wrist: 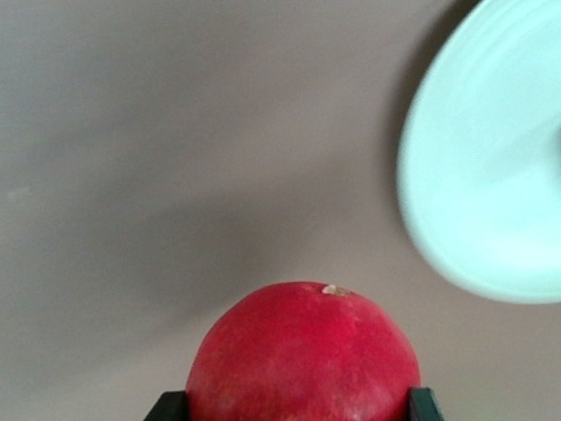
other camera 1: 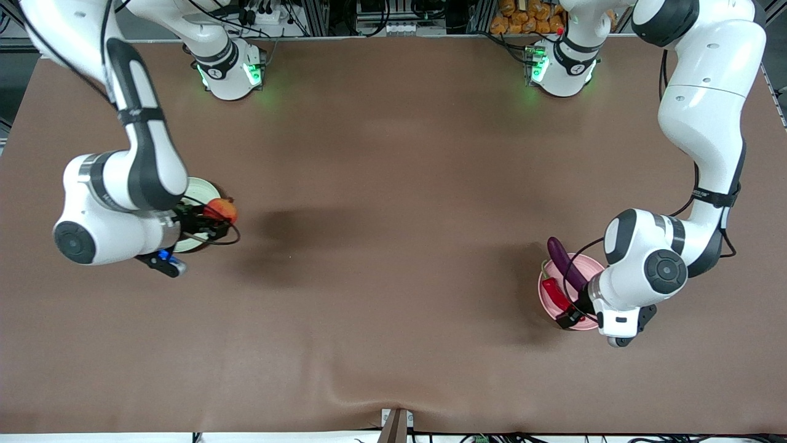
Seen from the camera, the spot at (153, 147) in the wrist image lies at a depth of twenty-nine centimetres.
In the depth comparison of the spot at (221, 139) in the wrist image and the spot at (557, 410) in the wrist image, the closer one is the spot at (221, 139) in the wrist image.
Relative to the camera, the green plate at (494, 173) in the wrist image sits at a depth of twenty-nine centimetres.
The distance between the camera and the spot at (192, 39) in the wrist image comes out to twenty-five centimetres.
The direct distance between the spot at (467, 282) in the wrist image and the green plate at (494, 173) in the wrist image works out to seven centimetres.
